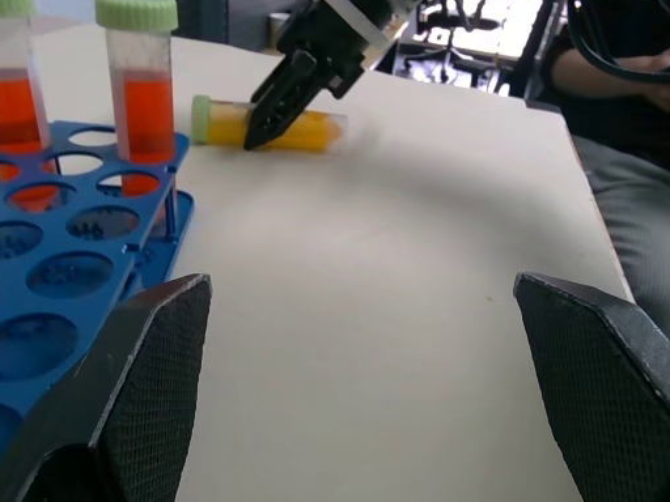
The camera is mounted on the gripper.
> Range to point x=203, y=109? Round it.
Around 37cm
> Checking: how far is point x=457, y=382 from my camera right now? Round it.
Around 22cm
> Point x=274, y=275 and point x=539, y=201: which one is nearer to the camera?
Point x=274, y=275
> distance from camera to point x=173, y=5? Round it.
Around 23cm
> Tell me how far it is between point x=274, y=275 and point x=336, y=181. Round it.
Around 12cm
